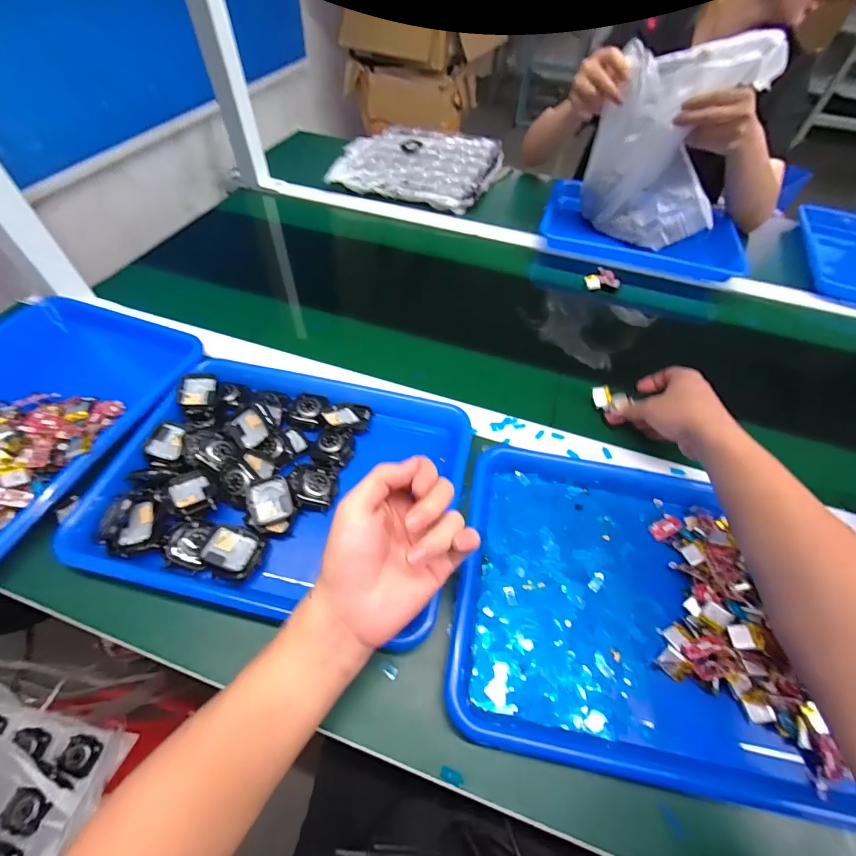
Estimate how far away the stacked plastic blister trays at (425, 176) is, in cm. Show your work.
Opposite edges: (343, 151), (494, 181)
Actual span ≈ 33.3 cm
Apparent span = √((494 - 343)² + (181 - 151)²) = 154 px
Focal length ≈ 400 px
Depth = focal length · actual span / apparent span = 400 · 33.3 / 154 = 86.5 cm
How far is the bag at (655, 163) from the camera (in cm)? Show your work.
Opposite edges: (728, 38), (653, 250)
Actual span ≈ 34.4 cm
Apparent span = √((728 - 653)² + (250 - 38)²) = 225 px
Depth = focal length · actual span / apparent span = 400 · 34.4 / 225 = 61.2 cm
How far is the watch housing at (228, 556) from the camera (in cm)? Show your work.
Opposite edges: (207, 540), (258, 565)
Actual span ≈ 5.1 cm
Apparent span = √((258 - 207)² + (565 - 540)²) = 57 px
Depth = focal length · actual span / apparent span = 400 · 5.1 / 57 = 35.8 cm
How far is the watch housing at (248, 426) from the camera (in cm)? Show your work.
Opposite edges: (233, 440), (267, 413)
Actual span ≈ 4.6 cm
Apparent span = √((267 - 233)² + (440 - 413)²) = 43 px
Depth = focal length · actual span / apparent span = 400 · 4.6 / 43 = 42.8 cm
